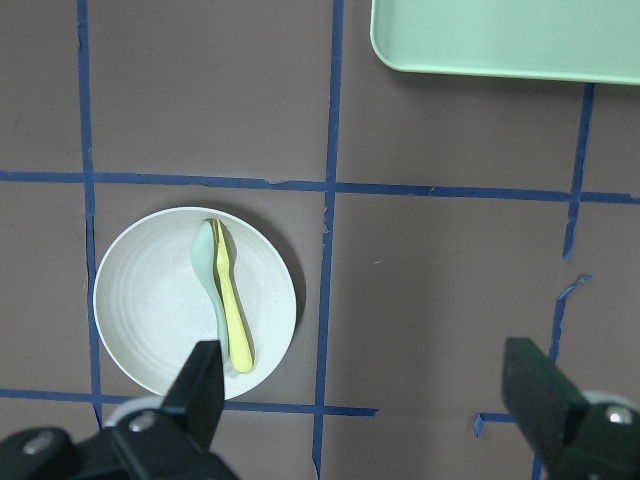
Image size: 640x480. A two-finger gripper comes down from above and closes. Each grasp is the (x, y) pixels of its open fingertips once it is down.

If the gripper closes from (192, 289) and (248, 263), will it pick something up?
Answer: Yes

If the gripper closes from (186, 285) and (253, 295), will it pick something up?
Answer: Yes

